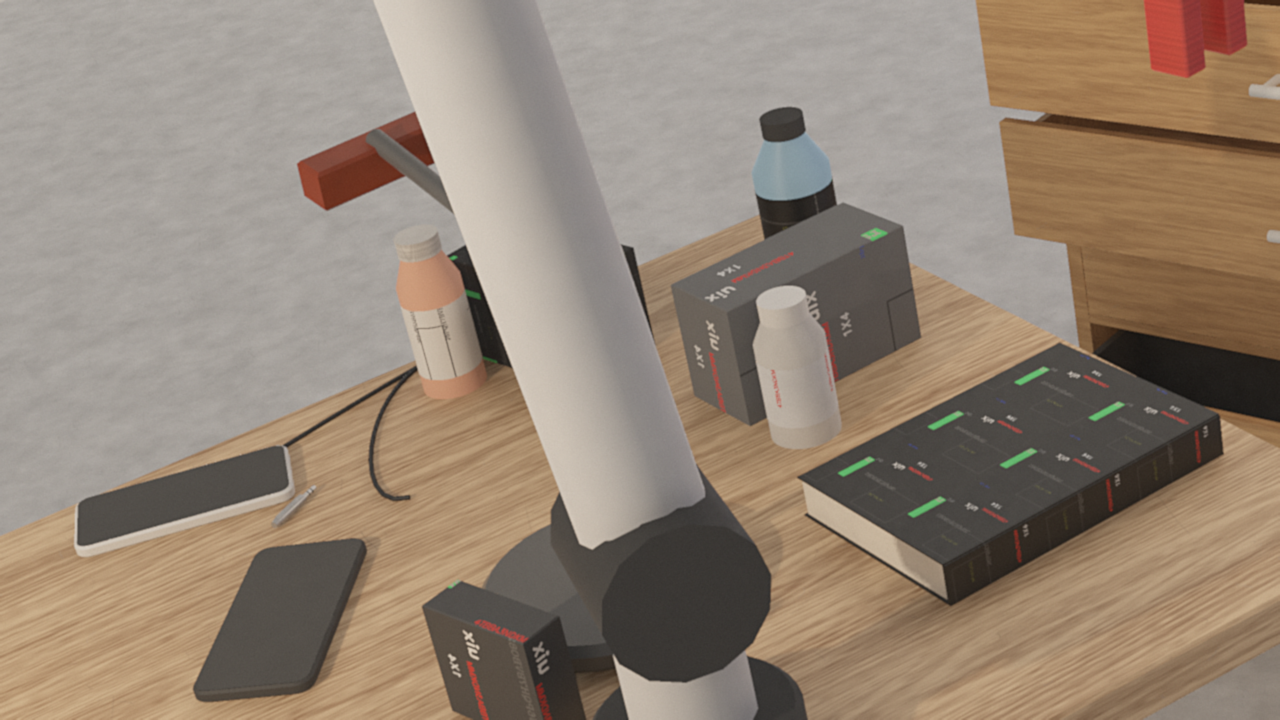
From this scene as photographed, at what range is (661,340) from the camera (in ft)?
5.18

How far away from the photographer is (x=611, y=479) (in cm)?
103.8

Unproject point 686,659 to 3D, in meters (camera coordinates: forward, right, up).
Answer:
(1.070, 0.022, -0.139)

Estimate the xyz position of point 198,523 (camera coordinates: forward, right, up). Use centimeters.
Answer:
(147.7, -28.3, -10.5)

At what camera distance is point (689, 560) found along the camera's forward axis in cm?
104.9

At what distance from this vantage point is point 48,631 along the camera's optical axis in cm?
140.2

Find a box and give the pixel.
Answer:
(501,657)

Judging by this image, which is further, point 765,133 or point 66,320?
point 66,320

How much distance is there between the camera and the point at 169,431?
11.141 ft

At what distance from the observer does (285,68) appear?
476.0 centimetres

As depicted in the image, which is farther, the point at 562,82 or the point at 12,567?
the point at 12,567

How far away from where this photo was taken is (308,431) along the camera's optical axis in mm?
1559

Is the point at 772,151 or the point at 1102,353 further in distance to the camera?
the point at 1102,353

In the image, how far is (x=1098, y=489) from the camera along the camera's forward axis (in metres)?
1.27

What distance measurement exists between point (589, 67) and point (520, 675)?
3.31m

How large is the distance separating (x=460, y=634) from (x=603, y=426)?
0.726 feet

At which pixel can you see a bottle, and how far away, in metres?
(437, 316), 1.538 metres

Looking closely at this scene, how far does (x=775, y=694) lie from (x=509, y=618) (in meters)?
0.14

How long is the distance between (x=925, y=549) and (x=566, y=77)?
10.553 ft
